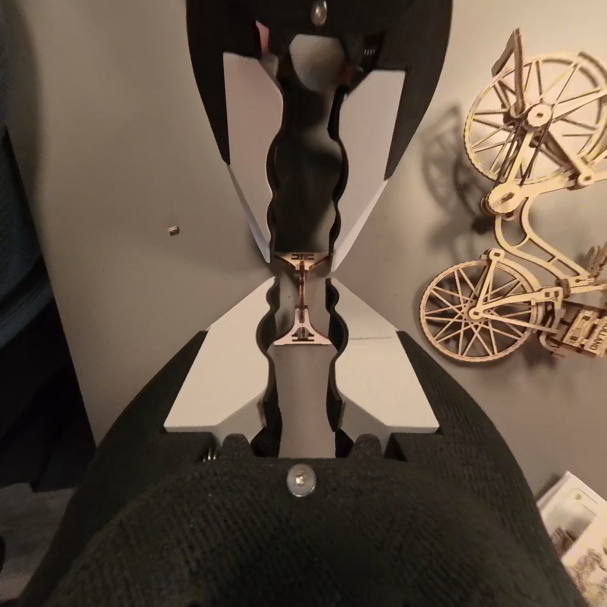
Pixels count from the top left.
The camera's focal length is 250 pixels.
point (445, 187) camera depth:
0.17 m
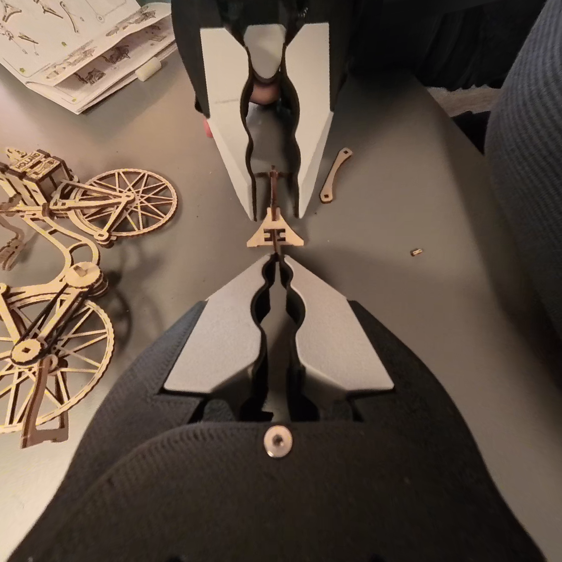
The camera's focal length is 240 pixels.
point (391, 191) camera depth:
0.18 m
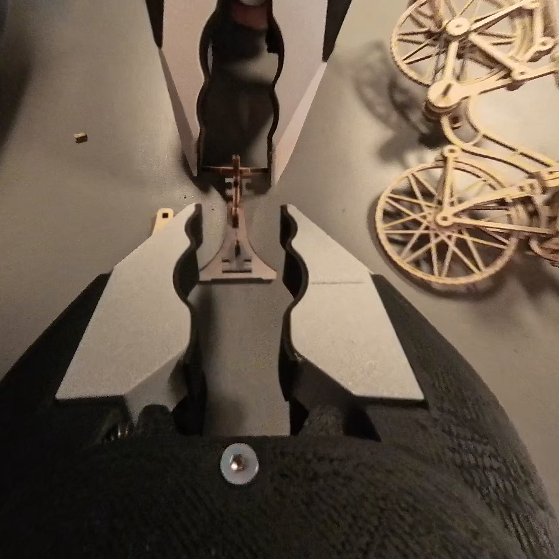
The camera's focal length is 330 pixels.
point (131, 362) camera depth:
0.07 m
